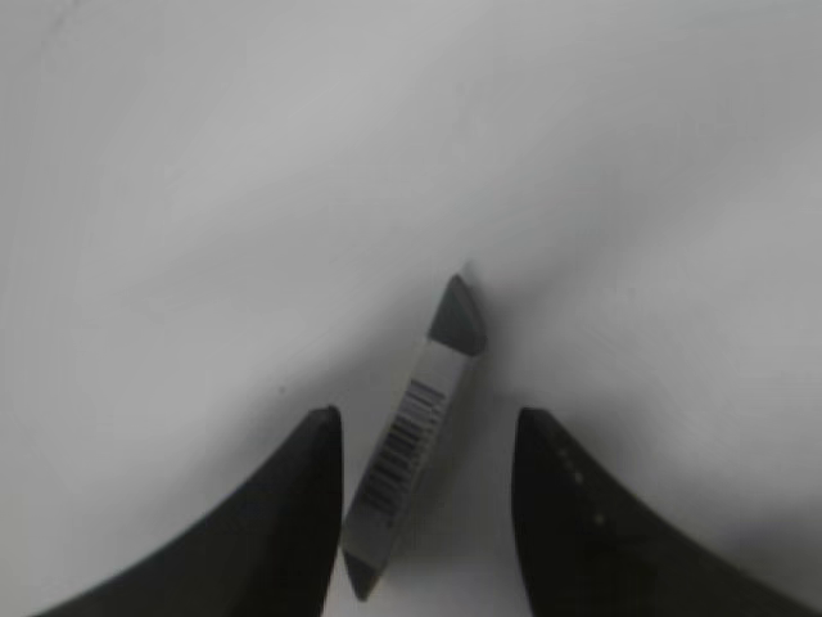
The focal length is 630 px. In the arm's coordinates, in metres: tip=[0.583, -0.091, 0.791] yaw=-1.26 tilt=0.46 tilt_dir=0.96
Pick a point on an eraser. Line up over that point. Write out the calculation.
Eraser: pixel (414, 444)
Spot straight below the gripper: (427, 471)
Error right in the image ≈ -0.003 m
Error up in the image ≈ 0.005 m
Image right, in the arm's axes = (cos(yaw), sin(yaw)) = (cos(-1.26), sin(-1.26)) = (0.306, -0.952)
Image up, in the arm's axes = (-sin(yaw), cos(yaw)) = (0.952, 0.306)
Move = error right × image right + error up × image up = -0.003 × (0.306, -0.952) + 0.005 × (0.952, 0.306) = (0.004, 0.004) m
Goal = tip + move = (0.583, -0.091) + (0.004, 0.004) = (0.587, -0.087) m
Length of the move = √(0.004² + 0.004²) = 0.006 m
Lined up before moving (within 0.02 m)? 0.006 < 0.02, so yes
